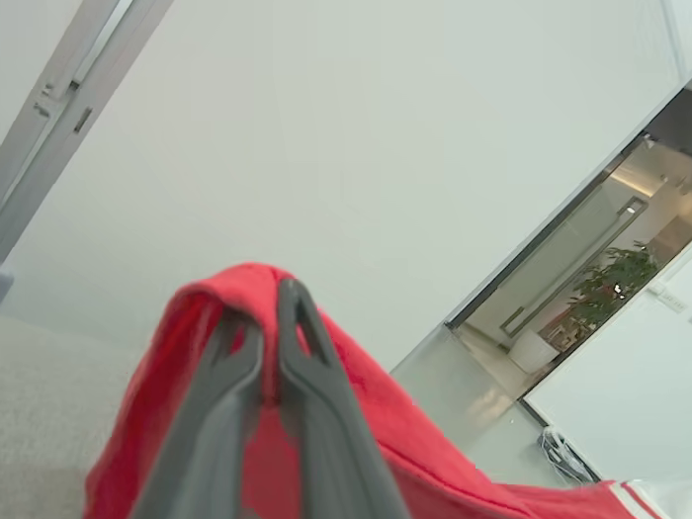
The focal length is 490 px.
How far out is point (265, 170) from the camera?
29.67 inches

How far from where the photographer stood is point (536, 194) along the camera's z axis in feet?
3.87

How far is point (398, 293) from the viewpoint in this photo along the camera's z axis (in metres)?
1.12

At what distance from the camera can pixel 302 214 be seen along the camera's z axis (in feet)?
2.77

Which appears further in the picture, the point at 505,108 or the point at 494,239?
the point at 494,239

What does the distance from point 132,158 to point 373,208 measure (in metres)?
0.46

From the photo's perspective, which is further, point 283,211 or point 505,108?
point 505,108

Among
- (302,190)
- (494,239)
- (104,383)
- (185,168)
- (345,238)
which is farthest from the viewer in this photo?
(494,239)

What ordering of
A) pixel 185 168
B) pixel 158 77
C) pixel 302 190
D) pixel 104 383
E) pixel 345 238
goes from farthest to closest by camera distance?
pixel 345 238, pixel 302 190, pixel 185 168, pixel 158 77, pixel 104 383

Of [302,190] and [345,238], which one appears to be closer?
[302,190]

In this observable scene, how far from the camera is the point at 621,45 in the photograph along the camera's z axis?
1.05 meters

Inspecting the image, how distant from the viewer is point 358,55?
73.4 centimetres

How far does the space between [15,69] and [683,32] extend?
4.200ft

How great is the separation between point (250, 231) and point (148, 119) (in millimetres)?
258

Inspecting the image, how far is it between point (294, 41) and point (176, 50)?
0.17 metres

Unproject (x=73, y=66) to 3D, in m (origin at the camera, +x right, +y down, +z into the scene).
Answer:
(-0.318, -0.230, 0.524)

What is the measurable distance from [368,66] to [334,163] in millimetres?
156

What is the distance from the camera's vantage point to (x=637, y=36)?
1060 mm

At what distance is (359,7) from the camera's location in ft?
2.27

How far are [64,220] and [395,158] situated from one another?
1.840 feet

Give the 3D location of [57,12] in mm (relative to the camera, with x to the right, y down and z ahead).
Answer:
(-316, -277, 487)

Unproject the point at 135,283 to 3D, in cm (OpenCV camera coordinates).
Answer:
(-33.5, 3.7, 73.1)

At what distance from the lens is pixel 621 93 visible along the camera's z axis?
1.14 m
